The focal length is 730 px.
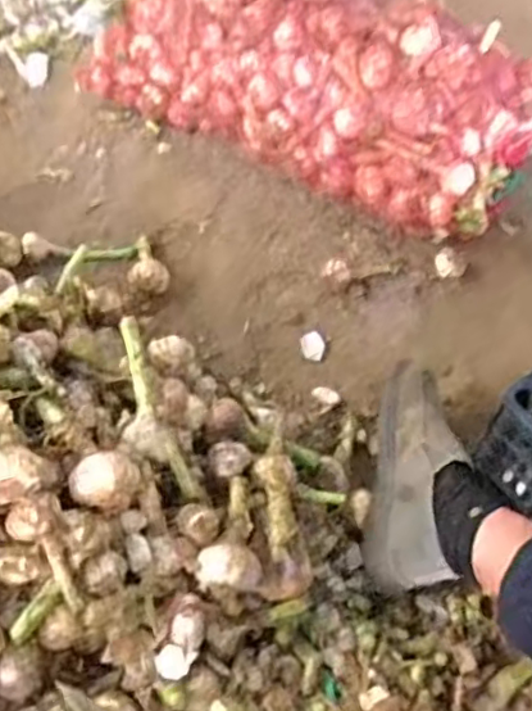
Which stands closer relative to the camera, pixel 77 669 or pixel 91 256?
pixel 77 669

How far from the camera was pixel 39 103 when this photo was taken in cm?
130.5

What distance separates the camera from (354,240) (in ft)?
3.642

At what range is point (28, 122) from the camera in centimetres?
127.2

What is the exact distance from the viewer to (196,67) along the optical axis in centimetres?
113.0

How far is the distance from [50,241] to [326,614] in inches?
26.13

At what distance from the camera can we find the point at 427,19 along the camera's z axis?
0.999 meters

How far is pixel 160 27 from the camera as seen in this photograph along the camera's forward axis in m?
1.161

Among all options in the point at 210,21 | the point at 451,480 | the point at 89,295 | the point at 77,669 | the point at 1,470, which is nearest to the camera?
the point at 1,470

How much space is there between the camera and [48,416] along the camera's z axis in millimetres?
721

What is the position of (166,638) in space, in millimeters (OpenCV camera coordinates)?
(-93, 262, 666)

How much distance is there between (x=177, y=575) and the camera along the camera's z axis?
69.7cm

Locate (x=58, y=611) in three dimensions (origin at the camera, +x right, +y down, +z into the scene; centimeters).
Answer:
(-18.6, 22.9, 64.3)

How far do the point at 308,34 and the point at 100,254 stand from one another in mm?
427

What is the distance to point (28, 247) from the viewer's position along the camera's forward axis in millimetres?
1061

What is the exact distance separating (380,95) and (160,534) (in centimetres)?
64.4

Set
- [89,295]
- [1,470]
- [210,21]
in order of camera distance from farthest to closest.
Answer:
1. [210,21]
2. [89,295]
3. [1,470]

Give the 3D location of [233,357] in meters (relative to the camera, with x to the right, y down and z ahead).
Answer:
(-0.044, 0.003, 0.991)

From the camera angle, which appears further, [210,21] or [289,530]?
[210,21]

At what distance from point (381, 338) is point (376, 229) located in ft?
0.700

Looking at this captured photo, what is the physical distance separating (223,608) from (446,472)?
0.277 meters

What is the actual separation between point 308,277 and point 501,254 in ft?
1.056
